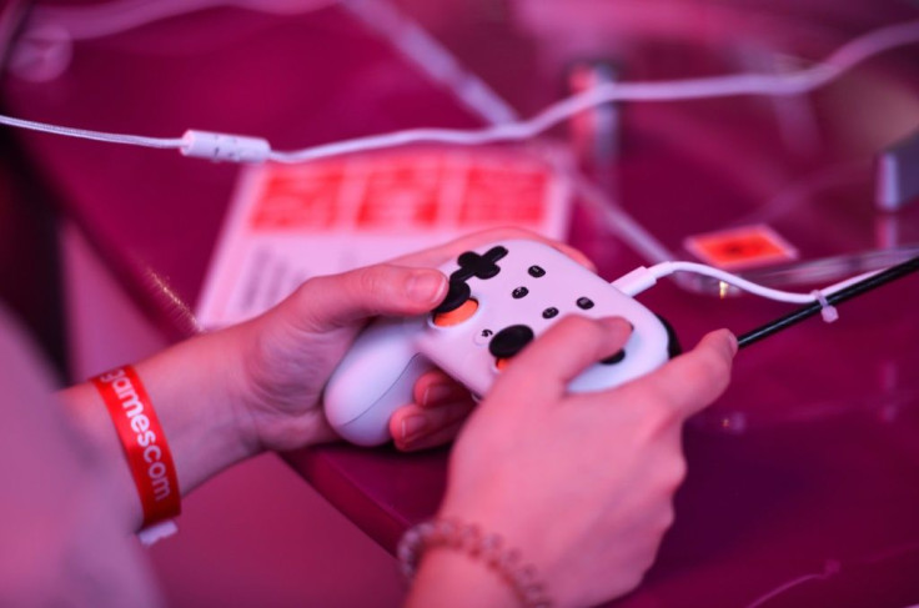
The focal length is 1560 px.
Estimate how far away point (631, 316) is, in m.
0.610
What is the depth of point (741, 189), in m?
0.833
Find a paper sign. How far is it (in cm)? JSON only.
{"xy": [370, 216], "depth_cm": 84.9}
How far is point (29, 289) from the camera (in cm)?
116.6
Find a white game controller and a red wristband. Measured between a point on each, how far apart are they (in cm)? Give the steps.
White game controller: pixel (485, 335), depth: about 62.3 cm
Red wristband: pixel (141, 443), depth: about 69.6 cm
Gap across the image: about 16.0 cm
Depth gap = 69.6 - 62.3 = 7.3 cm
Distance = sqrt(gap across the image^2 + depth gap^2) = sqrt(16.0^2 + 7.3^2) = 17.6 cm
